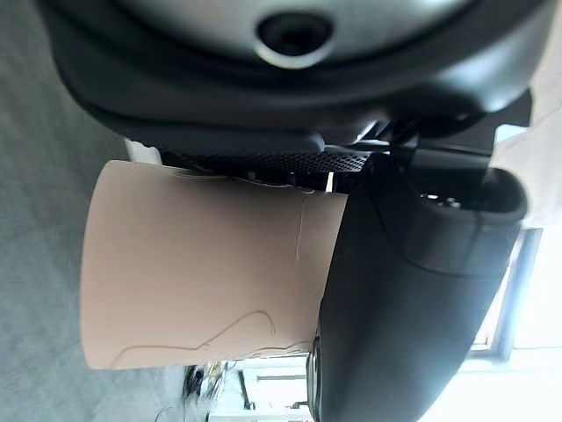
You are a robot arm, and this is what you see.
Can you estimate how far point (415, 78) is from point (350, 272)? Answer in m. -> 0.043 m
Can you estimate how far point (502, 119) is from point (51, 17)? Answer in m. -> 0.081 m
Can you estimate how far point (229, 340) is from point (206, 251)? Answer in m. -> 0.029 m
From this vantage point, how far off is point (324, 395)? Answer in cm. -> 7.8 cm
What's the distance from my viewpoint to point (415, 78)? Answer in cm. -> 4.6 cm
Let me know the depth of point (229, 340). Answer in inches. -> 3.3 in
